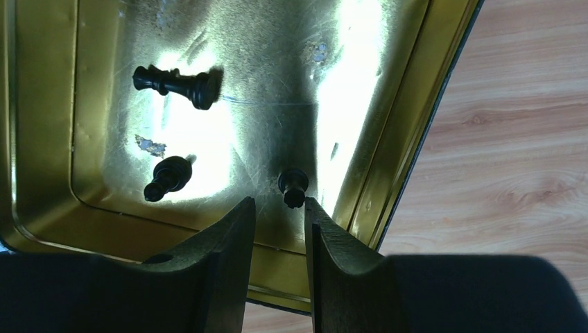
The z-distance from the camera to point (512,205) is 18.9cm.
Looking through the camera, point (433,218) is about 19.1cm away.
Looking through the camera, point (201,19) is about 15.0cm away.
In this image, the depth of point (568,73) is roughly 16.4cm.
